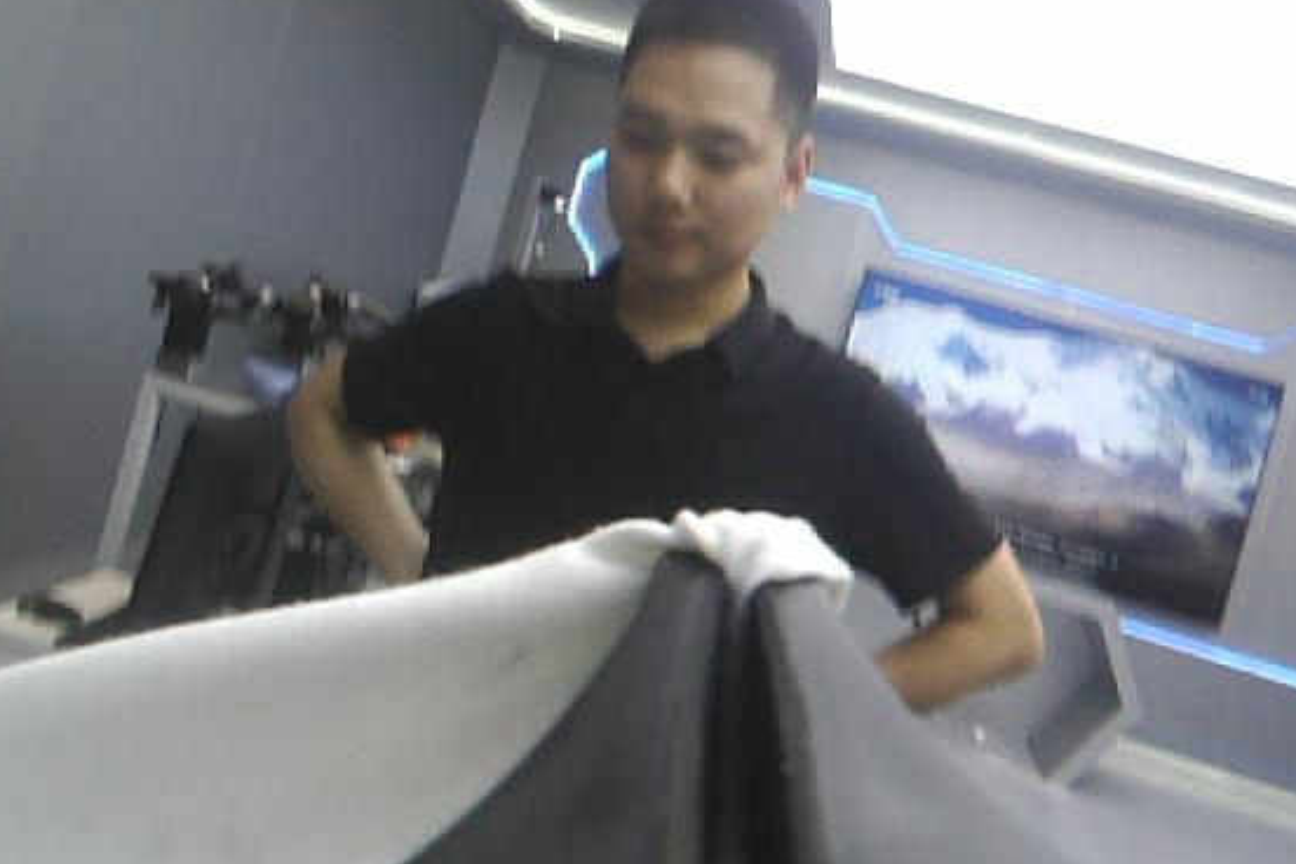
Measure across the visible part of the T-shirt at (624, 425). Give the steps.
Real span ≈ 59.0 cm
Opposite edges: (346, 407), (936, 447)
Apparent span = √((936 − 346)² + (447 − 407)²) = 591 px
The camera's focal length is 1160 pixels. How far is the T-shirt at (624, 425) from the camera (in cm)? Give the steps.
Distance = focal length × real span / apparent span = 1160 × 59.0 / 591 = 115.8 cm
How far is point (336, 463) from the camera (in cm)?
124.5
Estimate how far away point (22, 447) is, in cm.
342.3
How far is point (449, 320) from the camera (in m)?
1.156
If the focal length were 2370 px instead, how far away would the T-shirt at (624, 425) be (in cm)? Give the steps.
Distance = focal length × real span / apparent span = 2370 × 59.0 / 591 = 236.6 cm
